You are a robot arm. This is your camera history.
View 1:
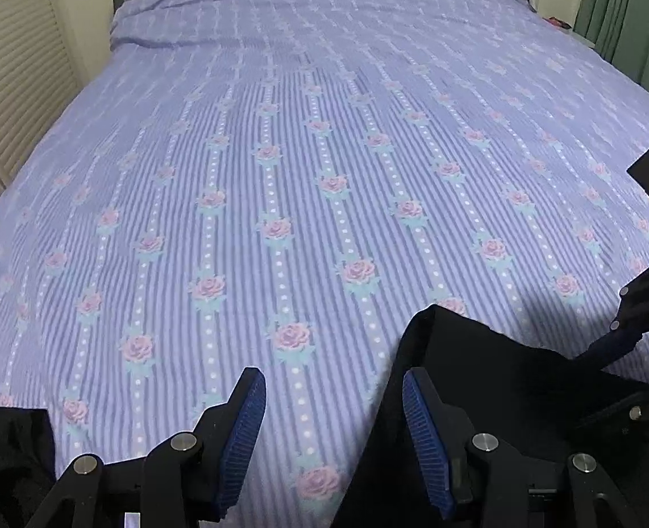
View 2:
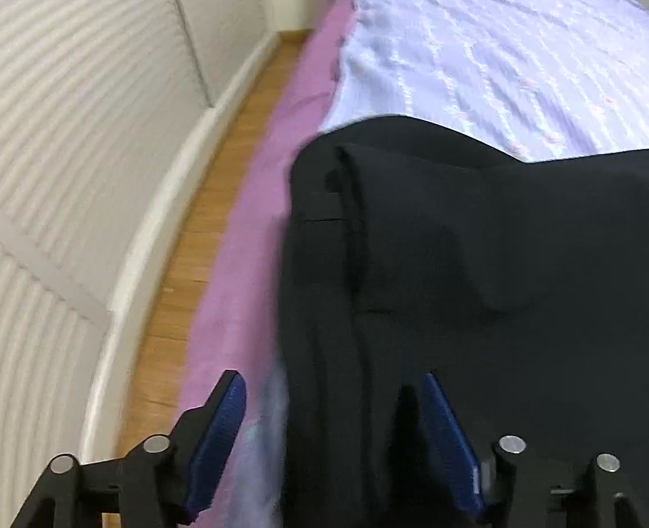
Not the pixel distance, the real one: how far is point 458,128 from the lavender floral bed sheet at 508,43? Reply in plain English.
The segment joining point 458,128 and the lavender floral bed sheet at 508,43 has a length of 12.4 inches.
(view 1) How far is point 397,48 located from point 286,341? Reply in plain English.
The straight-line distance between point 397,48 and point 286,341 is 20.5 inches.
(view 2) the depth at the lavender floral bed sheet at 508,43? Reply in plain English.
The depth of the lavender floral bed sheet at 508,43 is 17.1 inches.
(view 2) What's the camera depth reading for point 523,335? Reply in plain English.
Measured from the camera, point 523,335 is 5.3 inches away.
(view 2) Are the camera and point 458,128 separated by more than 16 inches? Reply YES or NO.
NO
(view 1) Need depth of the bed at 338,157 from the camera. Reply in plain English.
Along the camera's viewing axis, the bed at 338,157 is 12.2 inches out.
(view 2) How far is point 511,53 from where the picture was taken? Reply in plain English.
The picture puts point 511,53 at a depth of 16.1 inches.
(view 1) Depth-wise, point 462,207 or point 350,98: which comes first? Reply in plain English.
Weighing point 462,207 against point 350,98 for camera distance, the nearer is point 462,207.
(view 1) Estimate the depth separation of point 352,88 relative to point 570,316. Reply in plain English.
Seen from the camera, point 352,88 lies further off than point 570,316 by about 7.7 inches.
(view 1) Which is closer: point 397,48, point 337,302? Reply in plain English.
When point 397,48 and point 337,302 are compared by distance to the camera, the closer is point 337,302.
